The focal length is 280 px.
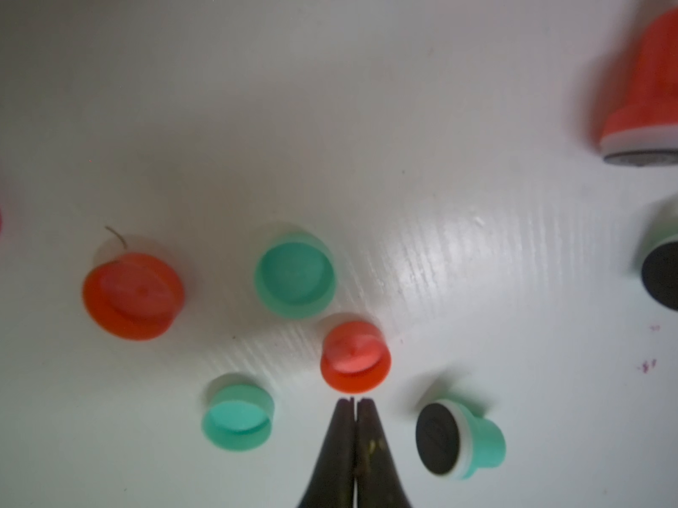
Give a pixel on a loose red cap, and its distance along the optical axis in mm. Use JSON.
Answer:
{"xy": [355, 357], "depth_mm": 109}

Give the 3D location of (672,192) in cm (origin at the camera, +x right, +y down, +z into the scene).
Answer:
(11.8, -2.0, 9.2)

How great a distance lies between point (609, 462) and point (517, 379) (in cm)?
9.3

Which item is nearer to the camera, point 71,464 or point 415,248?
point 415,248

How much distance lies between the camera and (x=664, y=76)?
0.068 m

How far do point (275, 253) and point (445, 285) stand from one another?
6.2 centimetres

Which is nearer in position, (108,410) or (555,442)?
(108,410)

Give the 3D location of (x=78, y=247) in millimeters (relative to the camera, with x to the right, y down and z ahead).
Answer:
(-81, -2, 94)

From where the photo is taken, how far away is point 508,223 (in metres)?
0.094

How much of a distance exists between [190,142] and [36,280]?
68 mm

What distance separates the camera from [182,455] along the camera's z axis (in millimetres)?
129

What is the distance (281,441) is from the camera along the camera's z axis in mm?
129

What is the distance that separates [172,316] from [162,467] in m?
0.081

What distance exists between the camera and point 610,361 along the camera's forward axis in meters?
0.120

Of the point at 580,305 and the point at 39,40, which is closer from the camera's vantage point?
the point at 39,40

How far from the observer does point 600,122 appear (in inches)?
3.27

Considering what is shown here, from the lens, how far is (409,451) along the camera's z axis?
13.5 centimetres

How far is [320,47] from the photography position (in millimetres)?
76
